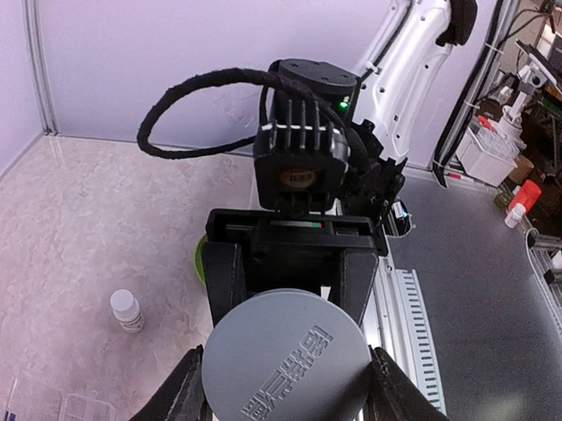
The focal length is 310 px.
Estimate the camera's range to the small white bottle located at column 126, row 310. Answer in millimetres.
306 mm.
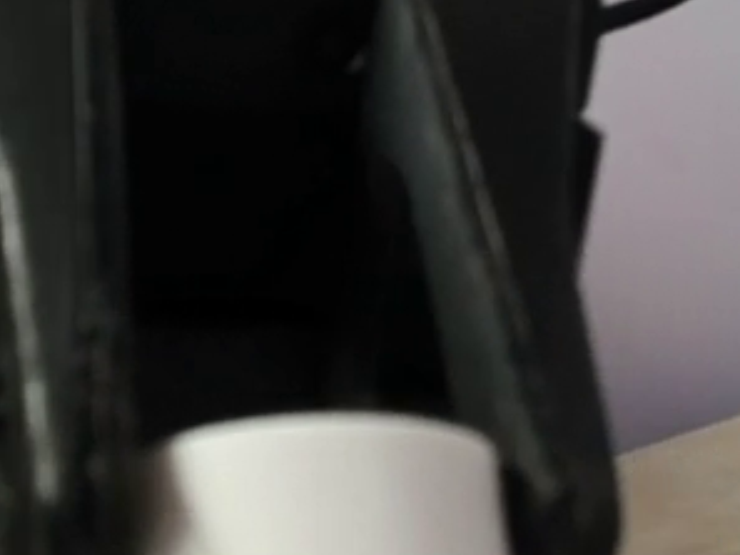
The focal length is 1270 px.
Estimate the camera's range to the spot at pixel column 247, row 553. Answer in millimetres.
75 mm.
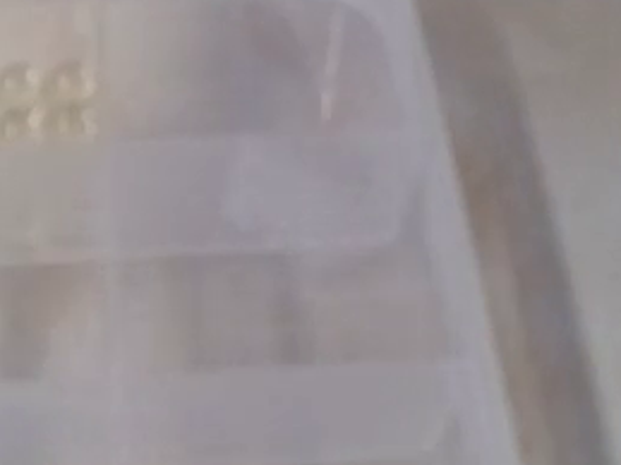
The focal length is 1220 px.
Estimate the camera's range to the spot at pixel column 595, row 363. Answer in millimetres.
143 mm.
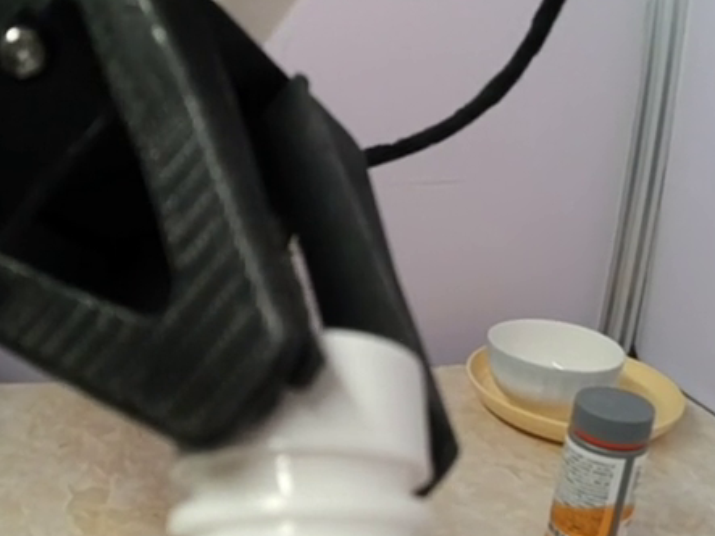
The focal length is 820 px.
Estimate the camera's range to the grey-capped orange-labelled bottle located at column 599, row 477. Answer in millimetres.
493 mm.
